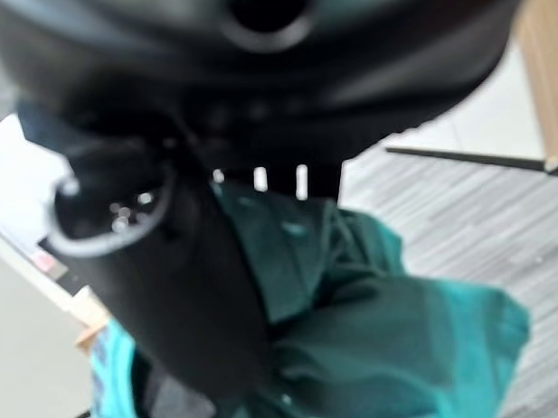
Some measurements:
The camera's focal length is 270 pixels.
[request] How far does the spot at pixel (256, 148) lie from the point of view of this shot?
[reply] 6.5 centimeters
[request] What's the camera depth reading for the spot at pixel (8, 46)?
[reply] 4.5 centimeters
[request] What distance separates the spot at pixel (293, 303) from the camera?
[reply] 7.1 centimeters
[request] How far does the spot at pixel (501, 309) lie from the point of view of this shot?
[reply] 8.3 centimeters
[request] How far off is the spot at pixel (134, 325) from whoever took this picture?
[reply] 6.0 centimeters
